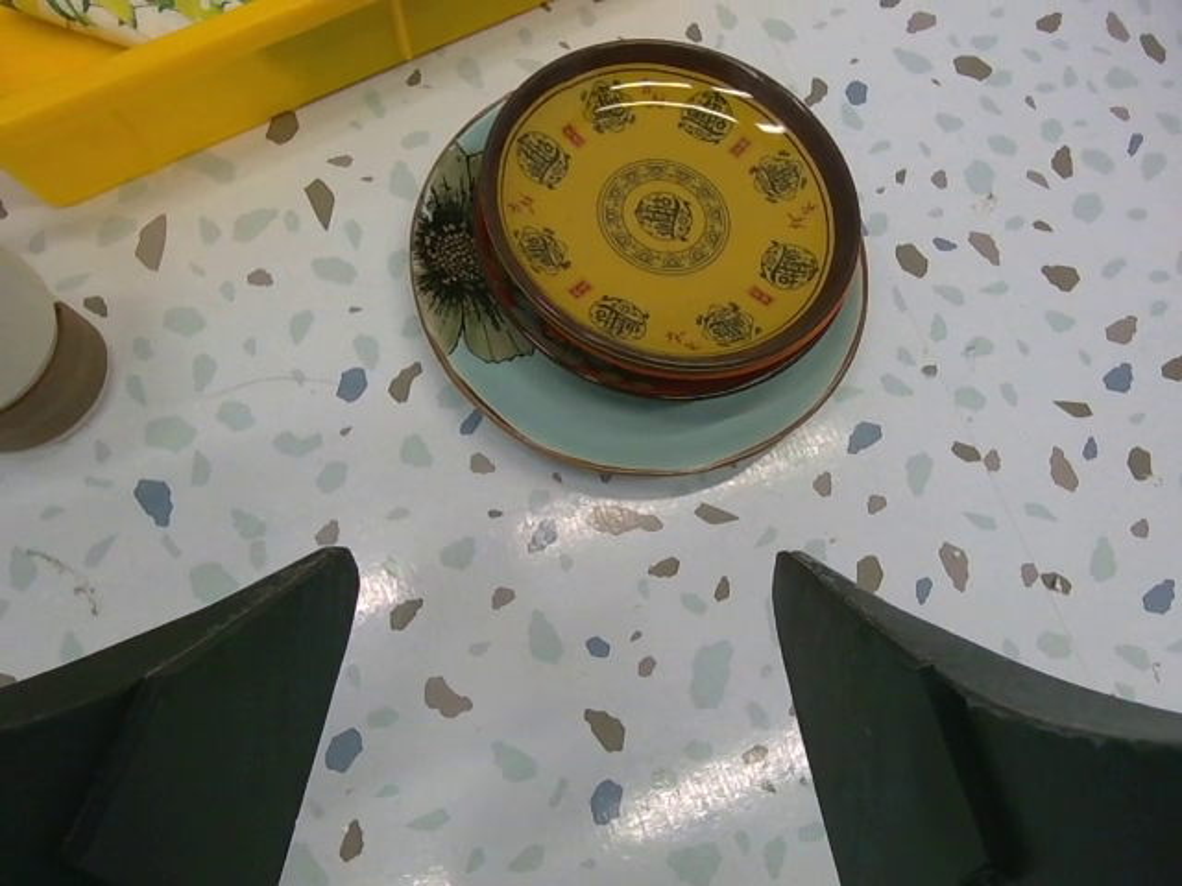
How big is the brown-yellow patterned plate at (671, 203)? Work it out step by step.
Actual size ~ 15.0 cm
Edges: (484, 168), (857, 251)
Size in pixels = sqrt((857 - 484)**2 + (251 - 168)**2) = 382 px
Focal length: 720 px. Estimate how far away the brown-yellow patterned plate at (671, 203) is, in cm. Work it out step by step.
Depth = focal length * actual size / size in pixels = 720 * 15.0 / 382 = 28.3 cm
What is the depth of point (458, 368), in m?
0.287
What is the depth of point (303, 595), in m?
0.122
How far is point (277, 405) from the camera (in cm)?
29.9
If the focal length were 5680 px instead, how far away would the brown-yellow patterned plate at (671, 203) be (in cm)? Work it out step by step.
Depth = focal length * actual size / size in pixels = 5680 * 15.0 / 382 = 223.0 cm
